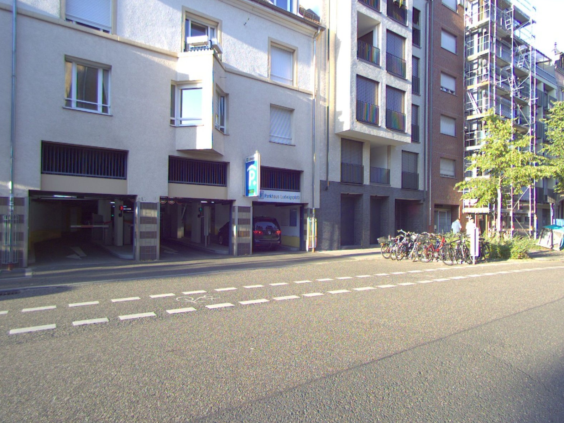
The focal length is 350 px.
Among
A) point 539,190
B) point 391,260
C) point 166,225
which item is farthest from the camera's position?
point 539,190

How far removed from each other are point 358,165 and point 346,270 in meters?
9.75

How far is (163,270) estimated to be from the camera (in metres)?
10.4

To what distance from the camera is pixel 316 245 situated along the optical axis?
17352 mm

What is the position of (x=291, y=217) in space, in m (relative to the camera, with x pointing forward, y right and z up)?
(18.30, 0.46, -0.28)

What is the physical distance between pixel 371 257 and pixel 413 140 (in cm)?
1103

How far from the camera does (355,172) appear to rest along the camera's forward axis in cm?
1926

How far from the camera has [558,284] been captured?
8.21 metres

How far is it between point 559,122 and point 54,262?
28.8 meters

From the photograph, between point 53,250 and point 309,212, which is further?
point 309,212

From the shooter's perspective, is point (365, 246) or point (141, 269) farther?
point (365, 246)

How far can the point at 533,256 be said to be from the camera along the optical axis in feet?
49.6

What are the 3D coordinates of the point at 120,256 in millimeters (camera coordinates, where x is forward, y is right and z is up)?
(12611, -5958, -1605)

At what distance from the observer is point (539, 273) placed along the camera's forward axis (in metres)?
10.1

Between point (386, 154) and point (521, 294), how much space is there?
48.0 ft

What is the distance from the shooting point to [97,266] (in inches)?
416

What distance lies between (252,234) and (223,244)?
1762mm

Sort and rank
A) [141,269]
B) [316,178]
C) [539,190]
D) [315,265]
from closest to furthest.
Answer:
[141,269], [315,265], [316,178], [539,190]

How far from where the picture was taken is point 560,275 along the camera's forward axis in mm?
9729

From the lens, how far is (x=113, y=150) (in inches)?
471

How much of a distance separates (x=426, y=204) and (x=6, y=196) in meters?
21.8

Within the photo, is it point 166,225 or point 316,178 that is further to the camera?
point 166,225

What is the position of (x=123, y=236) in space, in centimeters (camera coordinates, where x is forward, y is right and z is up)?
(1690, -779, -120)
